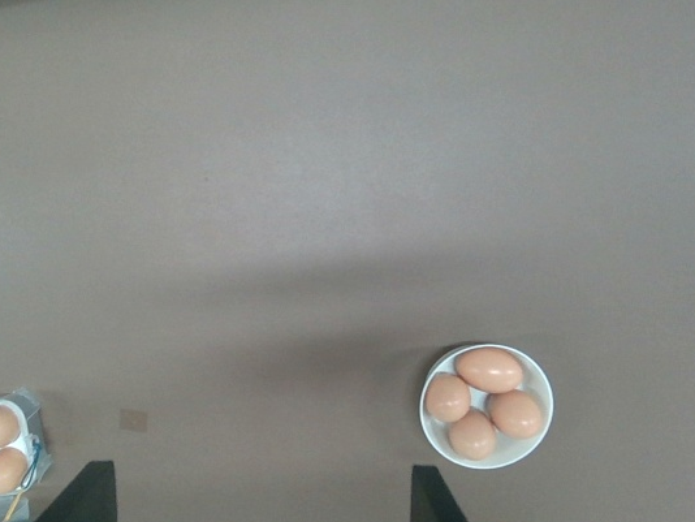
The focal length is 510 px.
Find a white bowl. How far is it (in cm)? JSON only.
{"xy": [510, 451], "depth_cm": 46.8}
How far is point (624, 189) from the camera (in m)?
0.47
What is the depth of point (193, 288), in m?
0.51
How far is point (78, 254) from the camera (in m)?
0.51
